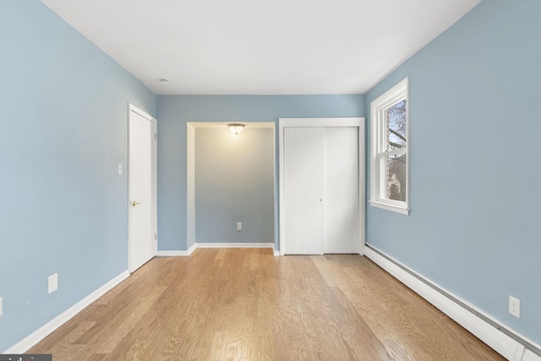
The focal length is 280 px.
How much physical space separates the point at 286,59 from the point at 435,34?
141 centimetres

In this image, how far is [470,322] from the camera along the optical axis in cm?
205

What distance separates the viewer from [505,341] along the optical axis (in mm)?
1756

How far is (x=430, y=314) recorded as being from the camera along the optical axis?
2325 mm

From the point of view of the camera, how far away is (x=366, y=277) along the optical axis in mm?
3277

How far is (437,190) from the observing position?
2520mm

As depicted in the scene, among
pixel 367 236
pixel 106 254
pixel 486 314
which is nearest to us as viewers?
pixel 486 314

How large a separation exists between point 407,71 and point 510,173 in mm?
1711

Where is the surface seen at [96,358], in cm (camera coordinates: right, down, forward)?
(-109, 112, 179)

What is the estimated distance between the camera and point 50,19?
7.19 feet

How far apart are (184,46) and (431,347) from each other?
3.19m

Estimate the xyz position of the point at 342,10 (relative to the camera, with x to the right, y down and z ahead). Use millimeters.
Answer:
(550, -1305, 2174)

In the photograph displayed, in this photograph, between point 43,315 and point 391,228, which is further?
point 391,228

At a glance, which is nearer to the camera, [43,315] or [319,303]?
[43,315]

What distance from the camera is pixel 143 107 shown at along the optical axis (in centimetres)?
383

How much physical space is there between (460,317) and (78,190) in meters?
3.29

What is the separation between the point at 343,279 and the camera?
3216 mm

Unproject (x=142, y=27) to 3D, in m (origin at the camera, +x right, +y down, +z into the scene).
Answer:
(-1.07, -1.29, 2.42)

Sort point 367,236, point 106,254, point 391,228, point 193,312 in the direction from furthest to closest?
1. point 367,236
2. point 391,228
3. point 106,254
4. point 193,312

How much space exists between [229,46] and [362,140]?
244cm

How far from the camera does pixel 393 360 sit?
173 centimetres

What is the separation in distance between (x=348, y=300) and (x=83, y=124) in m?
2.89

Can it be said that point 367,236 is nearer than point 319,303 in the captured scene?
No
